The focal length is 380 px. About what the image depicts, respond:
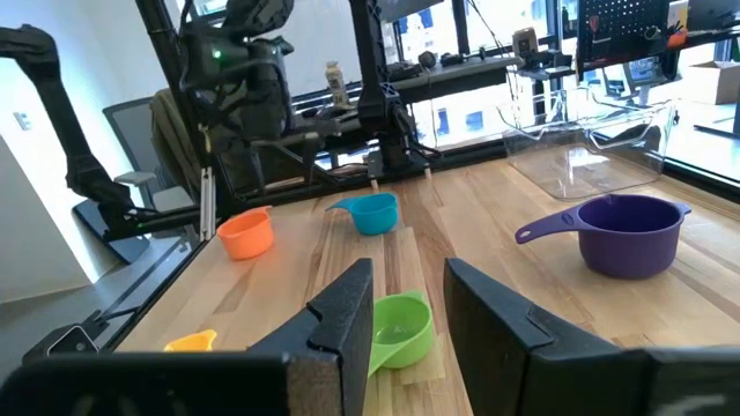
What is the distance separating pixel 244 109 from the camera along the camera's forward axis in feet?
1.551

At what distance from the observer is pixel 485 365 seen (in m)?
0.077

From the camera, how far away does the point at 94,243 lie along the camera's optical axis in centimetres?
278.4

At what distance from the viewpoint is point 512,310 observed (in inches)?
2.90

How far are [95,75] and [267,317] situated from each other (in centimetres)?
363.5

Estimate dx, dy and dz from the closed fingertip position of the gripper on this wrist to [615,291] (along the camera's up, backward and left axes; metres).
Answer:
(-0.057, -0.232, -0.207)

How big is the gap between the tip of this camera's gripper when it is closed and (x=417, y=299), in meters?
0.240

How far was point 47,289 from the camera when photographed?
105.51 inches

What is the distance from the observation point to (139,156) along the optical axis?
2.321 metres

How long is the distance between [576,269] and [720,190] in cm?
23.6

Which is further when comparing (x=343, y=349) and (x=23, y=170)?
(x=23, y=170)

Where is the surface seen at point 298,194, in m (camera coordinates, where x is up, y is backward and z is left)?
(0.029, -0.778, 0.162)

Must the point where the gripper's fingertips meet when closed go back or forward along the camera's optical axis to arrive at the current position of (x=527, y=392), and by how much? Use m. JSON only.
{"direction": "back", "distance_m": 0.048}

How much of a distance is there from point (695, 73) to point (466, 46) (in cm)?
310.7

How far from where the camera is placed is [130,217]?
790 millimetres

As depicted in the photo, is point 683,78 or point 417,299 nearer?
point 417,299

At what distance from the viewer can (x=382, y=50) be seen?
0.699m

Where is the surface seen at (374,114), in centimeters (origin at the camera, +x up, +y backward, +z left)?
(17.5, -70.3, 0.6)

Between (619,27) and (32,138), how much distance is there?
366.7 cm

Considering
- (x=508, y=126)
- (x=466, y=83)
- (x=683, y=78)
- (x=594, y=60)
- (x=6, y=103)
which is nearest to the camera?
(x=508, y=126)

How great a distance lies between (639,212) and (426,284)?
228 millimetres

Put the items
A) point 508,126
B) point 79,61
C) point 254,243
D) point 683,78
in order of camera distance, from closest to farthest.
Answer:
point 254,243 < point 508,126 < point 79,61 < point 683,78

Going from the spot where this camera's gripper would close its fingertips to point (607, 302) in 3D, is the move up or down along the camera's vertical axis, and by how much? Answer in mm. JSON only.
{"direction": "down", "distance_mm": 64}

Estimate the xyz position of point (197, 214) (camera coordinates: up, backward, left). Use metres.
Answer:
(-0.011, -0.772, 0.371)

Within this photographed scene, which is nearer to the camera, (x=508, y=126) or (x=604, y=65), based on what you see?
(x=508, y=126)

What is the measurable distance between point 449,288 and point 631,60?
2.612 meters

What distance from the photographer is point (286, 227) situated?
0.662m
